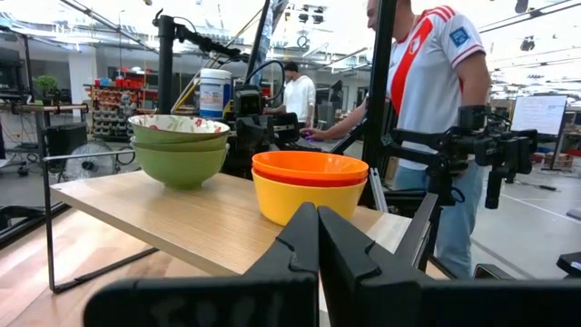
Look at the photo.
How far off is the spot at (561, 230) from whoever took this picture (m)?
Roughly 2.394m from the viewpoint.

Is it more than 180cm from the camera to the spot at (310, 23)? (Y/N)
Y

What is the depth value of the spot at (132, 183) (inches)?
Roughly 15.6in.

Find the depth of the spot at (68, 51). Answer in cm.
Looks like 415.3cm.

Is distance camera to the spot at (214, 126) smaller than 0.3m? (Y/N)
N

